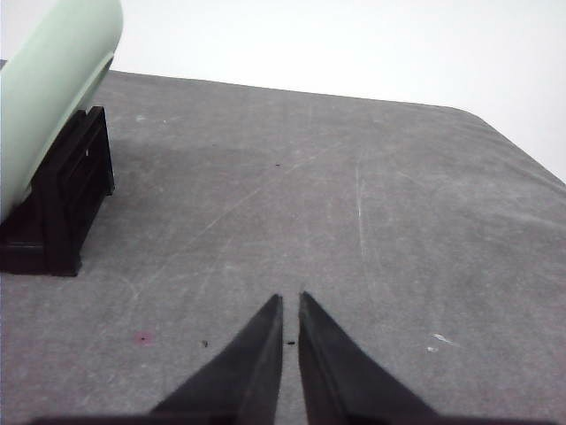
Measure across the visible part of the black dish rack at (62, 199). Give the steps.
Actual span ≈ 13.8 cm
Opposite edges: (27, 275), (100, 106)
Span in pixels = √((100 - 27)² + (275 - 106)²) = 184 px
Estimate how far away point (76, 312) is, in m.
0.249
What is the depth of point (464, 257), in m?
0.352
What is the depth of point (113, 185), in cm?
36.5
